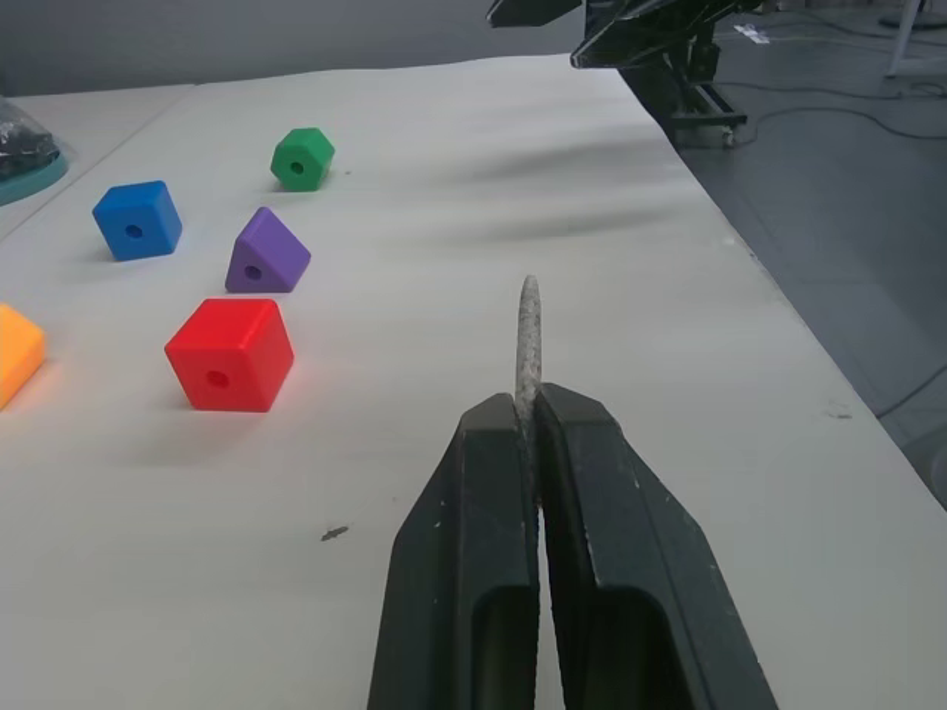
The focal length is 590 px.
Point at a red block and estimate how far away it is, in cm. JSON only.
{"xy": [230, 354], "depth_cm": 18.7}
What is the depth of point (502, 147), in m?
0.376
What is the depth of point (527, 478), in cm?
7.0
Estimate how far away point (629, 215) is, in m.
0.296
